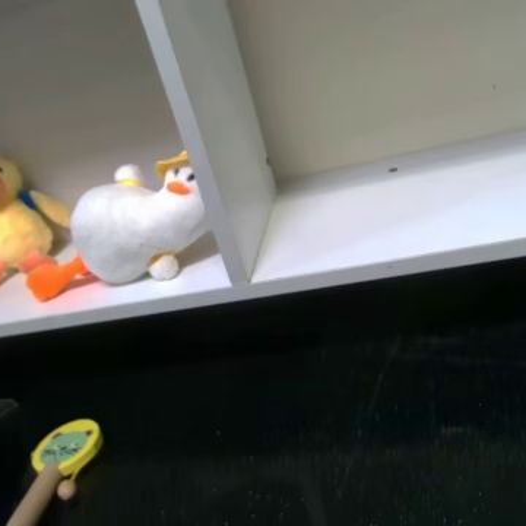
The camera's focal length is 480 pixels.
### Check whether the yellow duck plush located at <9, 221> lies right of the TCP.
no

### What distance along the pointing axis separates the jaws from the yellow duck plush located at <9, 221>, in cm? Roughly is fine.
34 cm

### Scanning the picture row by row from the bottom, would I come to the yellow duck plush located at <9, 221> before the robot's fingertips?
no

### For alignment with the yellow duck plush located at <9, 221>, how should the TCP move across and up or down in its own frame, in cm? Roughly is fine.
24 cm left, then 10 cm down

